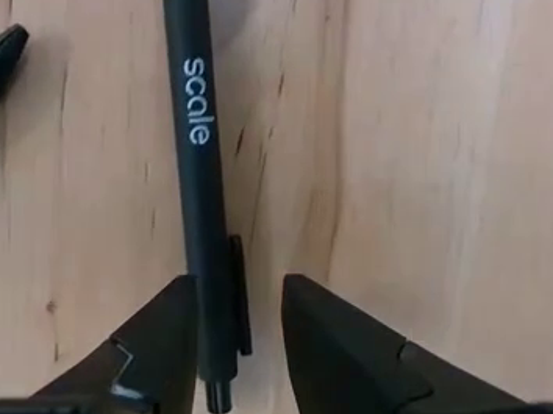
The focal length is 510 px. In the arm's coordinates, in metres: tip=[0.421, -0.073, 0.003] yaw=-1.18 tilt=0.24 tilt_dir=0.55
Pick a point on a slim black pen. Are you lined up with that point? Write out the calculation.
Slim black pen: pixel (216, 266)
Spot straight below the gripper: (248, 291)
Error right in the image ≈ -0.007 m
Error up in the image ≈ 0.007 m
Image right, in the arm's axes = (cos(yaw), sin(yaw)) = (cos(-1.18), sin(-1.18)) = (0.381, -0.925)
Image up, in the arm's axes = (-sin(yaw), cos(yaw)) = (0.925, 0.381)
Move = error right × image right + error up × image up = -0.007 × (0.381, -0.925) + 0.007 × (0.925, 0.381) = (0.004, 0.009) m
New position = tip + move = (0.421, -0.073) + (0.004, 0.009) = (0.425, -0.064) m
Length of the move = √(0.004² + 0.009²) = 0.010 m
Lined up (within 0.02 m)? 0.010 < 0.02, so yes
